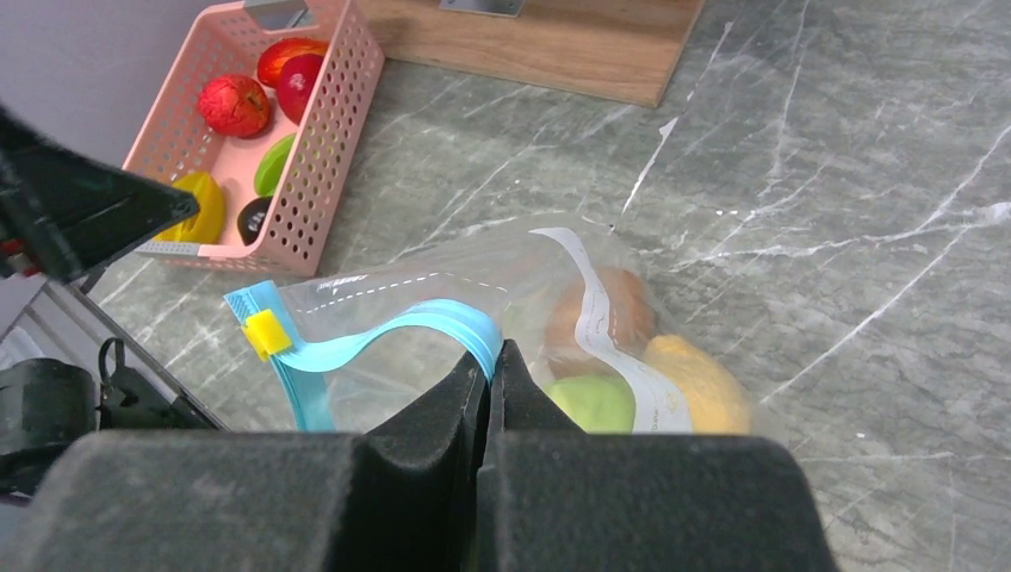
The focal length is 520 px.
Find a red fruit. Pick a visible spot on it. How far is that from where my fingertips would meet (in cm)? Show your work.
Where the fingertips would meet: pixel (494, 348), depth ≈ 14.9 cm
Red fruit: pixel (233, 104), depth ≈ 54.4 cm
Ahead = object depth − fingertip depth = 54.4 − 14.9 = 39.5 cm
Right of the fingertips ≈ -29.3 cm
Down from the fingertips ≈ -20.9 cm
Distance = √(ahead² + right² + down²) = √(39.5² + (-29.3)² + (-20.9)²) = 53.4 cm
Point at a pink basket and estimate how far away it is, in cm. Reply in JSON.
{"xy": [177, 149], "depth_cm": 55.1}
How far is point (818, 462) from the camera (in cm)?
32.2
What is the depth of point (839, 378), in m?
0.336
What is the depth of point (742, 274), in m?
0.378
